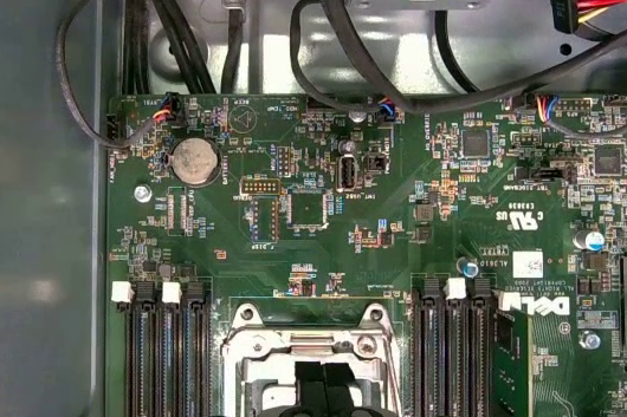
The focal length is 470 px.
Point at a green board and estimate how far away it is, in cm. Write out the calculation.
Position in the image: (483, 186)
Endpoints: (107, 265), (621, 283)
Size in pixels = sqrt((621 - 107)^2 + (283 - 265)^2) = 514 px
Real size ≈ 22.5 cm
Distance from the camera = focal length * real size / size in pixels = 470 * 22.5 / 514 = 20.6 cm
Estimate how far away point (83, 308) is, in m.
0.190
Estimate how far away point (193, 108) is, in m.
0.208
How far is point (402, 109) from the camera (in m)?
0.188
